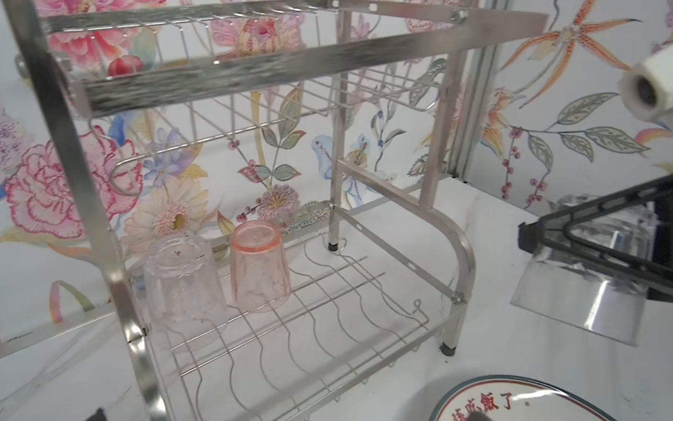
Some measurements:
<question>What's the depth of pixel x=247, y=289 in this frame, in centimeters?</question>
<answer>38.6 cm</answer>
<question>Please tell me the depth of the steel dish rack near x=267, y=70 as seen from the camera. [centimeters]</question>
<answer>15.1 cm</answer>
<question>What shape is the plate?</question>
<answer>The plate looks round, though only part of it is in view.</answer>
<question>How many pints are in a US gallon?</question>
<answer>Eight pints</answer>
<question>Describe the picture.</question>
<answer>A robot gripper holds a clear cup beside a two-tier metal dish rack with two upside-down cups on its lower shelf, in front of a flowery wall and near a plate with red writing.</answer>
<question>Which lies at a shorter distance from the camera: pixel x=633, y=26 or pixel x=489, y=74?</question>
<answer>pixel x=633, y=26</answer>
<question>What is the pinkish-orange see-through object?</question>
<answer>It is an upside-down cup.</answer>
